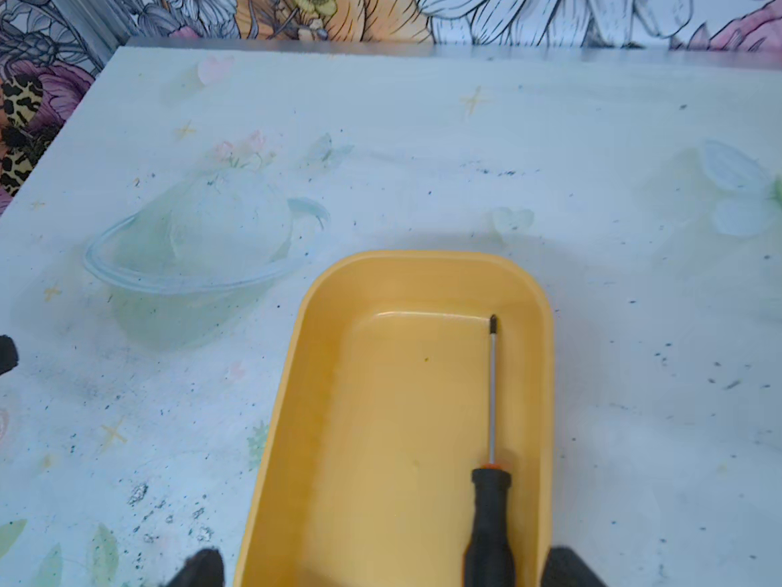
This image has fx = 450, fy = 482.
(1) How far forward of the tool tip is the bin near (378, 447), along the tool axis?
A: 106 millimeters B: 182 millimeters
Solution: B
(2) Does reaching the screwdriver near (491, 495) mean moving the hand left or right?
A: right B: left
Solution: A
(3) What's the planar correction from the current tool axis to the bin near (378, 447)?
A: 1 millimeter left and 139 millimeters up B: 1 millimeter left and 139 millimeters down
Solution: B
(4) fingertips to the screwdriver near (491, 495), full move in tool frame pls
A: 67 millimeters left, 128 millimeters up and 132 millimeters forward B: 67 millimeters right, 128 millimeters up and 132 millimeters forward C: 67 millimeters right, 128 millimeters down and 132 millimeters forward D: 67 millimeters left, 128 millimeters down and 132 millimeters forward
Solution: C
